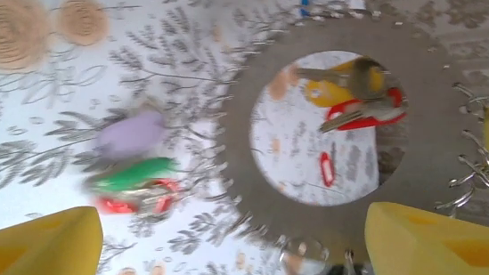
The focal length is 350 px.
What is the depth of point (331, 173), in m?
0.48
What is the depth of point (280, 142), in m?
0.37
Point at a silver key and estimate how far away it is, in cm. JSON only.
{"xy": [380, 109], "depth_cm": 20.0}
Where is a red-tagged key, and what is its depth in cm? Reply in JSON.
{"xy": [327, 165], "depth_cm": 46.8}
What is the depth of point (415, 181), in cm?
15.3
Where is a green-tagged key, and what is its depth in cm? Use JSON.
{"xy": [131, 177], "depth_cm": 20.3}
